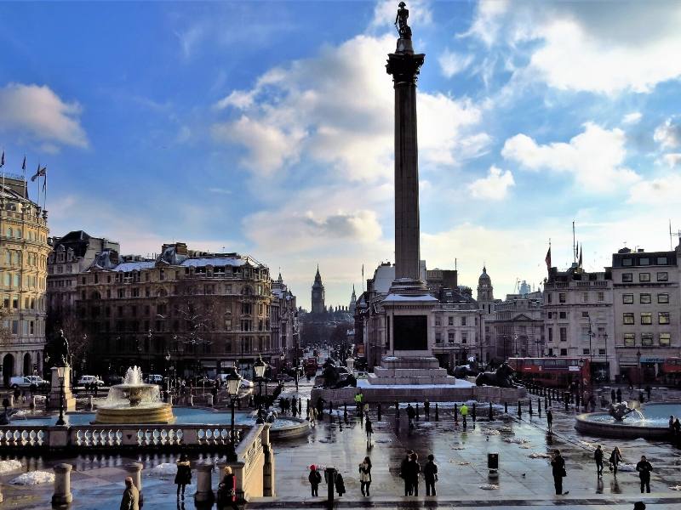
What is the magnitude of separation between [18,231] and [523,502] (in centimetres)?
6955

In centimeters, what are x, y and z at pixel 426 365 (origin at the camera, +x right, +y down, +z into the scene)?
(670, 862, 5306)

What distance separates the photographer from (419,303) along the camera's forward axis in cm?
5366

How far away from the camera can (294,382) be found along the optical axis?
78250 mm

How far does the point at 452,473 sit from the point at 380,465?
2.92m

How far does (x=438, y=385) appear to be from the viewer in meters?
51.5

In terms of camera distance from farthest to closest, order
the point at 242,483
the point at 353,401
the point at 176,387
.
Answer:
the point at 176,387 → the point at 353,401 → the point at 242,483

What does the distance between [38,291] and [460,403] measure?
5312cm

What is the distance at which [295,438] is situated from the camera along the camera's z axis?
3328 cm

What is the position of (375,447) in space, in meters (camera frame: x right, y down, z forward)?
(1.57, 8.57, 30.39)

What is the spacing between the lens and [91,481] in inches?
830

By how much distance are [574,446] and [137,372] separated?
2568cm

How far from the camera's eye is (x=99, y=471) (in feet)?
74.4

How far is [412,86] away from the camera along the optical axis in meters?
56.8

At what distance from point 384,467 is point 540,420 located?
1782 centimetres

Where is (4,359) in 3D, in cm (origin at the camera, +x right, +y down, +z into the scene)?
(-3545, 1110, 7219)

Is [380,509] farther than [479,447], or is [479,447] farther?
[479,447]

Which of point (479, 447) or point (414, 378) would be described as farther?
point (414, 378)

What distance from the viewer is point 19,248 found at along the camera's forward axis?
74375 mm

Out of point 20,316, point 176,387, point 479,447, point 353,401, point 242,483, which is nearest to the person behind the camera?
point 242,483

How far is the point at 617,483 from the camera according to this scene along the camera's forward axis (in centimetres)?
2327

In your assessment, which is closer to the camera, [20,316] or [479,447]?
[479,447]

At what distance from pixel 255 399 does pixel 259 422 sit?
67.4 feet
